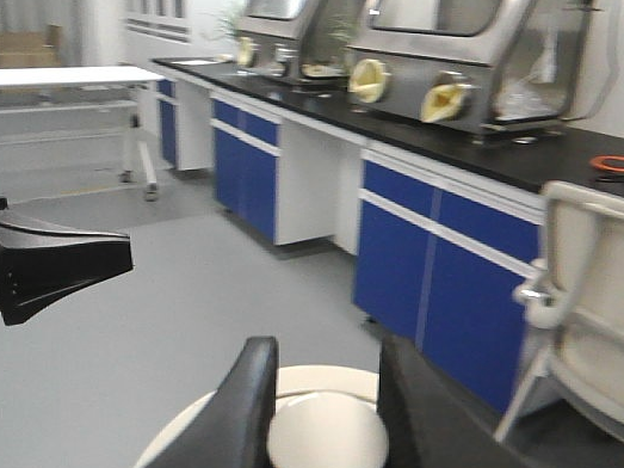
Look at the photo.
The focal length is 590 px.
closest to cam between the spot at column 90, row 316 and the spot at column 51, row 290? The spot at column 51, row 290.
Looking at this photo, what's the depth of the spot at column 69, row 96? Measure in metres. About 3.32 metres.
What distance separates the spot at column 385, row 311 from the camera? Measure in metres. About 2.06 metres.
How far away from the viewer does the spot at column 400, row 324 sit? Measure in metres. About 2.00 metres.
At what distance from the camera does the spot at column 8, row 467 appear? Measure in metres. About 1.53 metres.
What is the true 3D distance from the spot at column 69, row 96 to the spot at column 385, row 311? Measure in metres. About 2.29 metres.
